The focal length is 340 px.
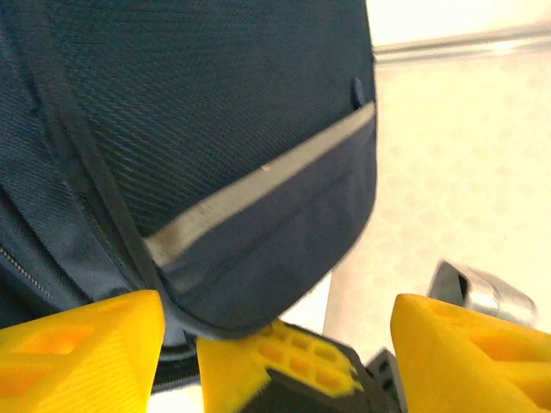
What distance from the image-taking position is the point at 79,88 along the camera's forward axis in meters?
0.098

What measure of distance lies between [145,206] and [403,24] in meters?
0.704

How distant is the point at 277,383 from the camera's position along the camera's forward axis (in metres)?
0.118

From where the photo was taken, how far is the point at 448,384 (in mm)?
65

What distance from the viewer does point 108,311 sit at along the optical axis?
77mm

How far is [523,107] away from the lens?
60.0 cm

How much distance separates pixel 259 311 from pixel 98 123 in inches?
3.90

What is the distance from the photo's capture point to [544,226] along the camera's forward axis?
54.8 centimetres

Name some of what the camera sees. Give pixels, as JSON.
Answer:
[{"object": "bag", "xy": [215, 129]}]

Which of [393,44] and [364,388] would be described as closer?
[364,388]

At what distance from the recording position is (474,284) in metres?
0.123

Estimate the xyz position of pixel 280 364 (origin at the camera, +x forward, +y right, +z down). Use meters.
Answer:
(0.132, 0.002, 0.063)

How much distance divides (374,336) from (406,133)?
0.405m

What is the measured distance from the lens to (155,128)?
0.379ft

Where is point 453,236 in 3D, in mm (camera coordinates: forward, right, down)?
(605, 323, 56)

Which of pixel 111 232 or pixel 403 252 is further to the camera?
pixel 403 252

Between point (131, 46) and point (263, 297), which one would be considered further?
point (263, 297)

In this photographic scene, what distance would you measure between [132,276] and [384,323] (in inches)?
23.87
